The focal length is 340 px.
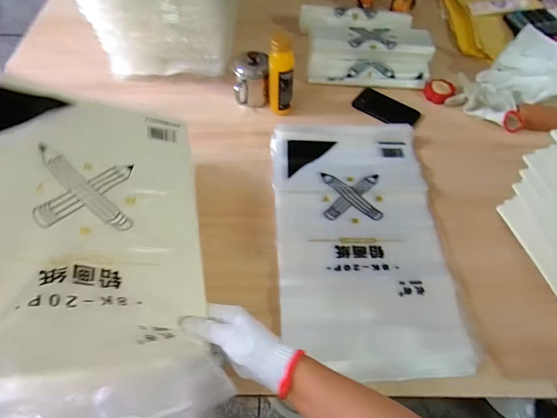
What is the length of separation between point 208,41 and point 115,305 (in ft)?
2.043

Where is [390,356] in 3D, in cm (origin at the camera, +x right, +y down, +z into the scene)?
(17.3, 22.8, 52.7)

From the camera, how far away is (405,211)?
63.9 cm

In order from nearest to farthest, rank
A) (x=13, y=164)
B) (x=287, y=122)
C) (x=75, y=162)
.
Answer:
(x=13, y=164) → (x=75, y=162) → (x=287, y=122)

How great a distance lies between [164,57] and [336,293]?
66.1cm

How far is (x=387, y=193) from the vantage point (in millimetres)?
659

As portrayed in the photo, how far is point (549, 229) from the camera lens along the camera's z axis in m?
0.530

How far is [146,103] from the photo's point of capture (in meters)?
0.794

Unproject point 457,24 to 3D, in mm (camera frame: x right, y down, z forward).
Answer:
(480, -494, 917)

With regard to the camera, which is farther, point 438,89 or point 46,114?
point 438,89

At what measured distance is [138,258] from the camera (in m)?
0.428

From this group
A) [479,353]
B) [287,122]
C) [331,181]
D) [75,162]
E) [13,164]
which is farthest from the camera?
[287,122]

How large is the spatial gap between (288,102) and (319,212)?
0.910 ft

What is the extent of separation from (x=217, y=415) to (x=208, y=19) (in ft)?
3.876

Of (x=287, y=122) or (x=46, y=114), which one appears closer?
(x=46, y=114)

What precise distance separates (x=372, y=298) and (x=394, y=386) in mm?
131

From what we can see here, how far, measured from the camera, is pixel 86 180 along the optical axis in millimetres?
437

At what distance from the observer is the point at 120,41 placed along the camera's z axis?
758 mm

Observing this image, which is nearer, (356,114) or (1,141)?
(1,141)

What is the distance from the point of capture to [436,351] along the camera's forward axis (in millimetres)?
524

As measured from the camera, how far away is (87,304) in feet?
1.179

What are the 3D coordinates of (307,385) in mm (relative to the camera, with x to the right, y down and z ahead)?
(31, 192, 372)

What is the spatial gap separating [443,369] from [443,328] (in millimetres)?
59
